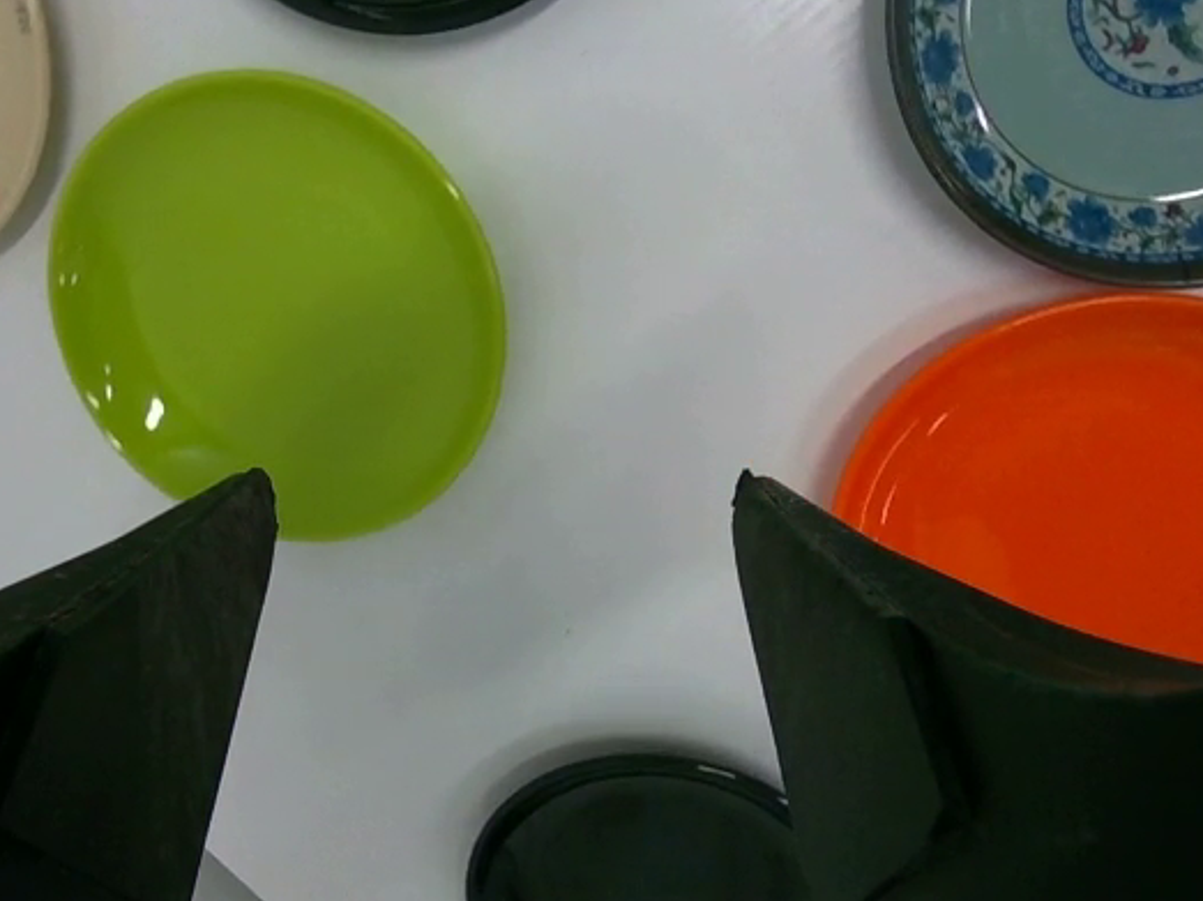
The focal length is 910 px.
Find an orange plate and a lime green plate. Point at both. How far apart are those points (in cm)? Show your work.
Orange plate: at (1072, 464), depth ≈ 26.2 cm
Lime green plate: at (280, 293), depth ≈ 28.9 cm
Gap in the image plane ≈ 24.5 cm
Depth gap = 28.9 - 26.2 = 2.7 cm
Total distance = sqrt(gap in the image plane^2 + depth gap^2) = sqrt(24.5^2 + 2.7^2) = 24.6 cm
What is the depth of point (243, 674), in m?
0.135
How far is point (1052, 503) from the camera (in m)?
0.268
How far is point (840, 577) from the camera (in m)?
0.098
